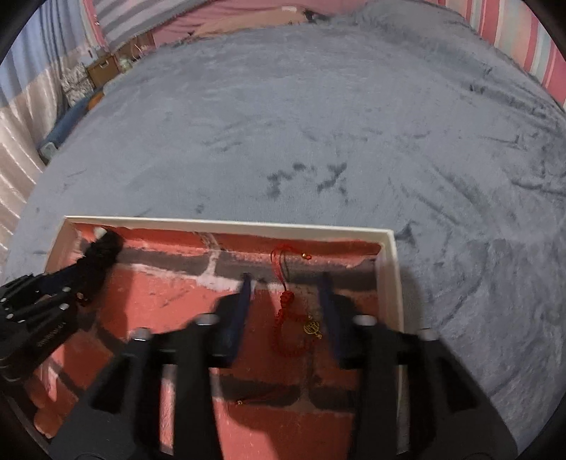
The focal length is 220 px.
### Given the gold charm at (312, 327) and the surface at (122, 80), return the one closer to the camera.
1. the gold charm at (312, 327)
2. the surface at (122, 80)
1

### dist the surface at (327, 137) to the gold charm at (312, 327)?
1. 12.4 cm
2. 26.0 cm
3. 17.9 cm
3

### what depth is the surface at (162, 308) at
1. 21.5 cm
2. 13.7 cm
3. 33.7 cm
2

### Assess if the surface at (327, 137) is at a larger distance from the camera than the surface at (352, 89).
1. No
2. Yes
1

